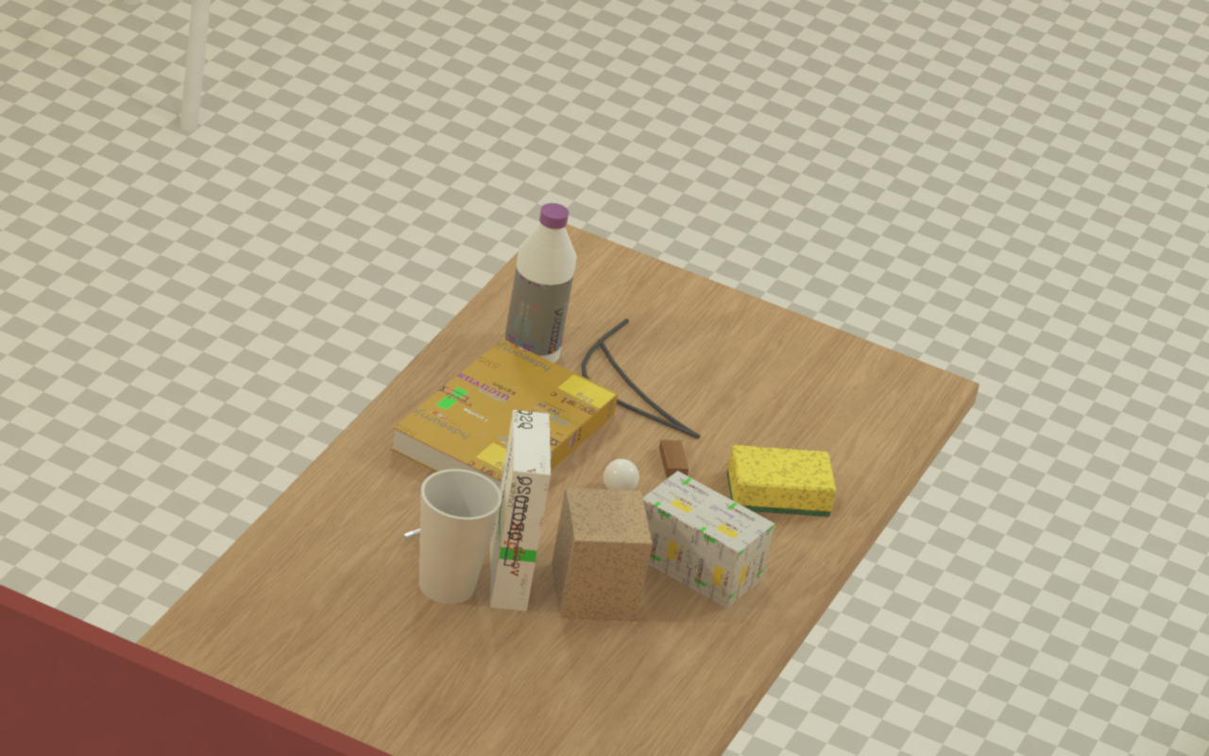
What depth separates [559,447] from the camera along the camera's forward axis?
12.706ft

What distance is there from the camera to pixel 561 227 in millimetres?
3941

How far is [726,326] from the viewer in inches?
162.97

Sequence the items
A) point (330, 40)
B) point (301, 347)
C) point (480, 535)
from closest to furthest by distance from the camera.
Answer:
point (480, 535)
point (301, 347)
point (330, 40)

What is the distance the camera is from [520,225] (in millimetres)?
5780

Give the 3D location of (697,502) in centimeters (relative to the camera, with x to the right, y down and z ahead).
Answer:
(9.3, 12.4, 375.2)

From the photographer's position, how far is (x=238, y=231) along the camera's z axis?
565.1cm

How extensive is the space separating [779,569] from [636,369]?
13.69 inches

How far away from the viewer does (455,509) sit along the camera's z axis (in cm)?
368.6

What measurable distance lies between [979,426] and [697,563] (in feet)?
6.08

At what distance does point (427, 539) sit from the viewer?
3.64m

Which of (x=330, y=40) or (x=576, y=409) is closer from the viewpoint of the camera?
(x=576, y=409)

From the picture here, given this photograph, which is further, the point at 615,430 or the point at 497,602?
the point at 615,430

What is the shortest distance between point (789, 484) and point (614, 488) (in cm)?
18.0

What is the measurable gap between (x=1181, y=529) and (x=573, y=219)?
1.07 m

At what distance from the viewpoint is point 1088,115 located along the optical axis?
6.31 metres

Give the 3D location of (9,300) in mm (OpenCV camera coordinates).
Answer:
(-855, -112, 5423)
